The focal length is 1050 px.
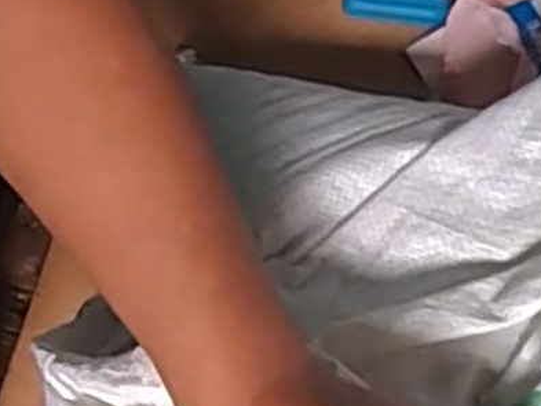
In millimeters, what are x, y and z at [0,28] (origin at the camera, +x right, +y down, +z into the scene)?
(-96, -62, 365)

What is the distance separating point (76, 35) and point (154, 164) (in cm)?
5.4

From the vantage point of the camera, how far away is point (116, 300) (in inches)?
15.61

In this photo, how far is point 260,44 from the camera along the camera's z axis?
69.7cm

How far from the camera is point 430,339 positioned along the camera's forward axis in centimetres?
47.3

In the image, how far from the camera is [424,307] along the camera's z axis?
48.1 cm

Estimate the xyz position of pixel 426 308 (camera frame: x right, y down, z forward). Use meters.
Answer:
(0.069, 0.047, 0.479)

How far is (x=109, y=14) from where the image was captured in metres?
0.38

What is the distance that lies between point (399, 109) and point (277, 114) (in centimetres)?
6.6

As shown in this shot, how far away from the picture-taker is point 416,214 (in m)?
0.52

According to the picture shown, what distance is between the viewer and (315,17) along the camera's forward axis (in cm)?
69.2

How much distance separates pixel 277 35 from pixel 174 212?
1.124 ft

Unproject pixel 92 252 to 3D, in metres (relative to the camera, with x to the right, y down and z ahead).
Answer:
(-0.066, 0.018, 0.389)

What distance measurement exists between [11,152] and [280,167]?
0.554 feet

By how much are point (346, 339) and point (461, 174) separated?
0.352 ft

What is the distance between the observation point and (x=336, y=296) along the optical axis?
508mm

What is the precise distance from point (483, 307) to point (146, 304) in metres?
0.17

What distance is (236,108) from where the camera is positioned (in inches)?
22.12
